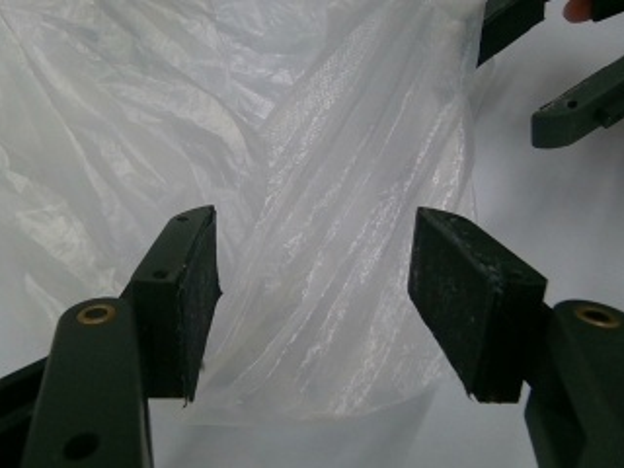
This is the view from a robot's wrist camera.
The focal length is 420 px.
[request] Is the camera closer to the bag @ (326,283) than to the point at (301,435)? (Y/N)
[reply] N
[request] What is the distance between the bag @ (326,283) and the point at (348,336), measured point to point in centimetres?
[reply] 2.1
[request] Where along the depth axis is the point at (14,207), counting from the camera in centimetres?
[reply] 14.7
[request] Please tell me whether the point at (110,190) or the point at (4,431) is farther from the camera.
[reply] point at (110,190)
[request] Where along the depth axis is the point at (188,346), counting from the camera in centimetres?
[reply] 7.5
[request] Tell me the distance between the point at (211,129) and the point at (301,435). Answer in centimetres.
[reply] 12.7
[request] What is the direct line distance between the point at (14,207) and the point at (110,190) in centimetres?
[reply] 3.4
[request] Distance of the point at (211,129) from the lens in centimetres?
[reply] 18.2
